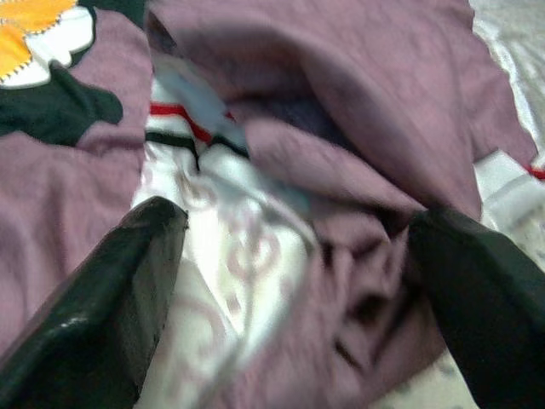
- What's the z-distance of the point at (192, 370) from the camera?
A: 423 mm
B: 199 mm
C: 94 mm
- C
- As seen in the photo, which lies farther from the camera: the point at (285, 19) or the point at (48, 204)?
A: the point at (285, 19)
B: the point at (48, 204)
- B
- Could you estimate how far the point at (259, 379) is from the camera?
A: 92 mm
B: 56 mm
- A
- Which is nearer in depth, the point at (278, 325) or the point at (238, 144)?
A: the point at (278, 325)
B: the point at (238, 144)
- A
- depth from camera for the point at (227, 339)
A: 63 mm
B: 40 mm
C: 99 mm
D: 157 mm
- C
